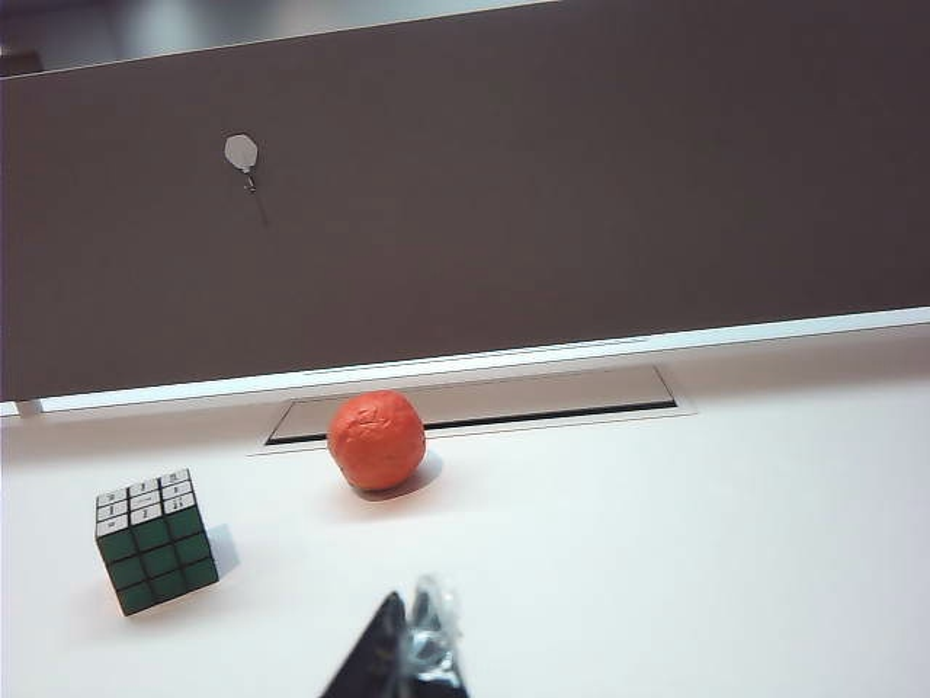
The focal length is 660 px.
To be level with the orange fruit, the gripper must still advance 30.1 cm.
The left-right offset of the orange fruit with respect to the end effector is 6.7 cm left.
